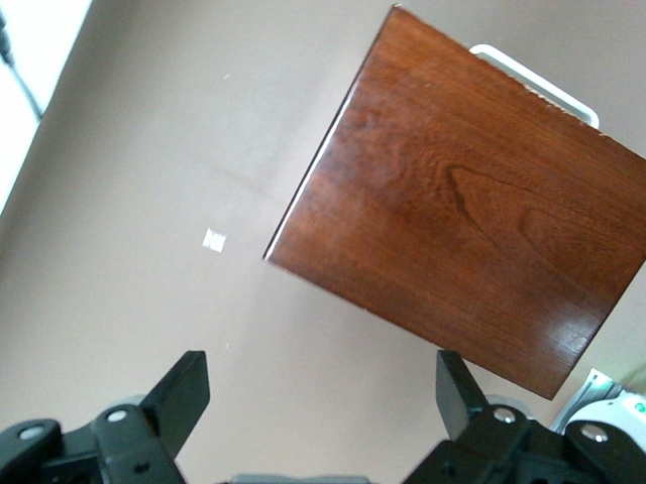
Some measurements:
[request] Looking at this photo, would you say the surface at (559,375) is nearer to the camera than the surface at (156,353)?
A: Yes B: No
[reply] A
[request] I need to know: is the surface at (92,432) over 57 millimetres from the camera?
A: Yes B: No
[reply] A
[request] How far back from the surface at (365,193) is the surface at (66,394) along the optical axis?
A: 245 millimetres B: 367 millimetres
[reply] A
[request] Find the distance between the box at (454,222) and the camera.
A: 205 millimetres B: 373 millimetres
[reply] B
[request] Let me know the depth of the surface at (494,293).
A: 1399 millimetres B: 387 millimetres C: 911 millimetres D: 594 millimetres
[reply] B
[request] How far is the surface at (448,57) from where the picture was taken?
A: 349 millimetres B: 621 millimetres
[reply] A
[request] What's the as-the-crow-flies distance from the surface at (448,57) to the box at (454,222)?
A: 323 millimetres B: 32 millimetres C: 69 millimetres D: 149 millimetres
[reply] D
